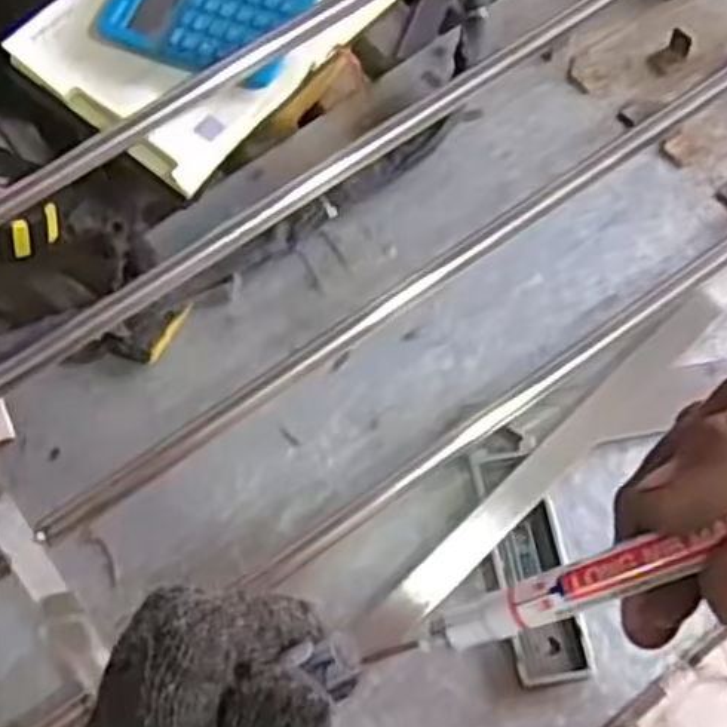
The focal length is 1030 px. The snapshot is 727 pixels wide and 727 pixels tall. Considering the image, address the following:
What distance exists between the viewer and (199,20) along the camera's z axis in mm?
742

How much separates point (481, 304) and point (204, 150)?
0.746 ft

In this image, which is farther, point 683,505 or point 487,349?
point 487,349

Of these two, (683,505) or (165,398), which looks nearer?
(683,505)

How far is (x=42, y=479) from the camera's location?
2.340ft

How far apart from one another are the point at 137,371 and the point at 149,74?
8.57 inches

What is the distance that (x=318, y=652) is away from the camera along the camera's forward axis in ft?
0.88

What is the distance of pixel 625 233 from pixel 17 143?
0.50m

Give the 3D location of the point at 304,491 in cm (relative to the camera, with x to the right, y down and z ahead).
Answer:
(-4.0, 8.6, 69.3)

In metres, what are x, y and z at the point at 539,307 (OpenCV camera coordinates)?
(0.125, -0.040, 0.738)

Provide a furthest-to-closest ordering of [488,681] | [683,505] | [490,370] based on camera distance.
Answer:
[490,370], [488,681], [683,505]

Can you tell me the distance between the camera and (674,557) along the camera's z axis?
222 millimetres

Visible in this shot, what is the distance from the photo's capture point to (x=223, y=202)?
801 mm

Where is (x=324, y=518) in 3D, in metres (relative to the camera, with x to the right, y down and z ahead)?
(-0.026, 0.103, 0.684)

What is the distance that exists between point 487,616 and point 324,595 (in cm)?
44.5

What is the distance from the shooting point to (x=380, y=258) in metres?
0.77

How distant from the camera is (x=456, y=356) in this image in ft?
2.39

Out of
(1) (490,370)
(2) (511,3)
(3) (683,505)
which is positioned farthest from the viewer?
(2) (511,3)

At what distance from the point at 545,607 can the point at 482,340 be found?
50.1cm

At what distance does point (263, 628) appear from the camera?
0.893 ft

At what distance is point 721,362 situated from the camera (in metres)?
0.72

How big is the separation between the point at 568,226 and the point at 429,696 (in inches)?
13.79
